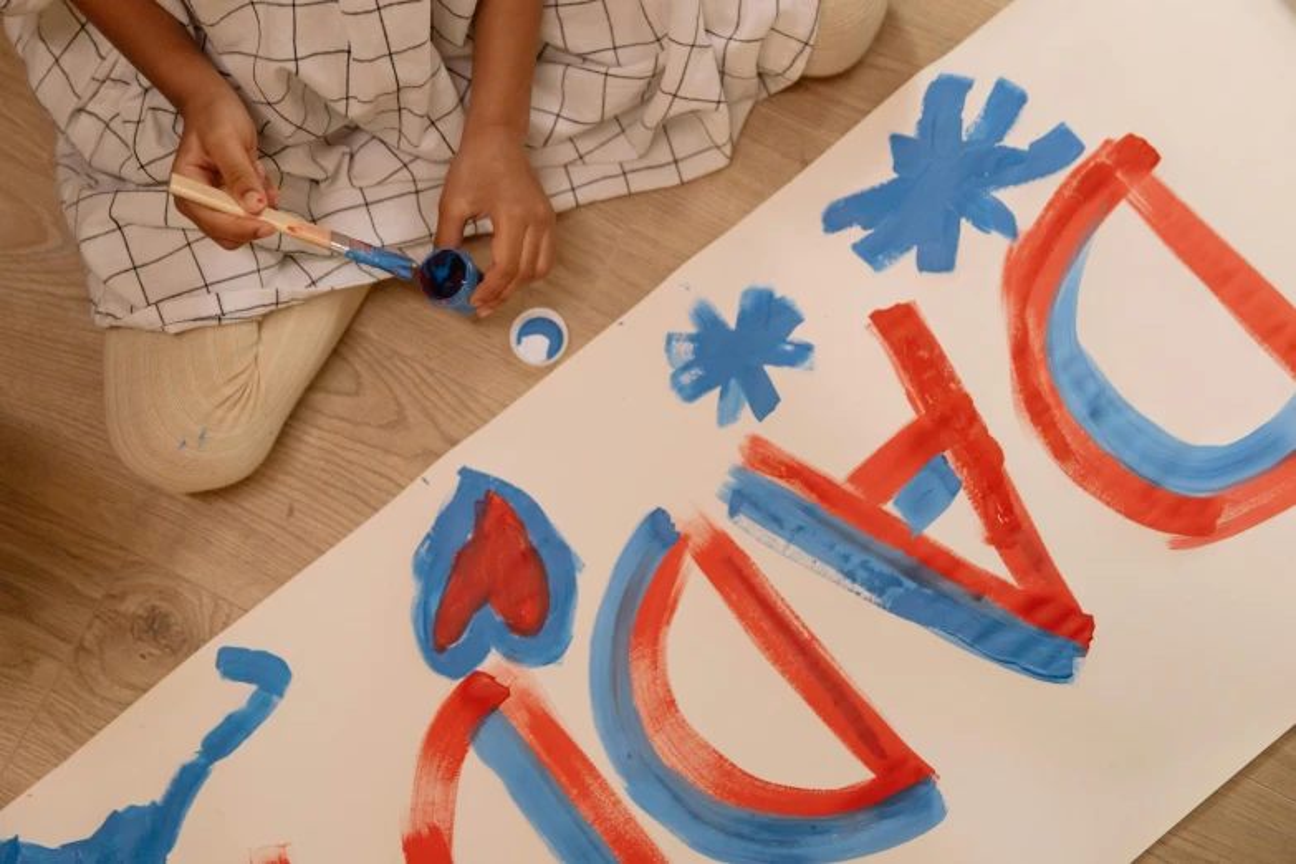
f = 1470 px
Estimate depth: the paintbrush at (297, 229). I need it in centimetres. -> 91.1 cm
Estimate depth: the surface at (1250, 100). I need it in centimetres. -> 99.8 cm
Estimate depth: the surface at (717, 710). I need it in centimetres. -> 95.7 cm
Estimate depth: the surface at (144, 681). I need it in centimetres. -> 100.2 cm
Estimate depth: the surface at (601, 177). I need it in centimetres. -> 102.1 cm
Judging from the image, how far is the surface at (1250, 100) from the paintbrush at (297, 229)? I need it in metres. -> 0.641 m
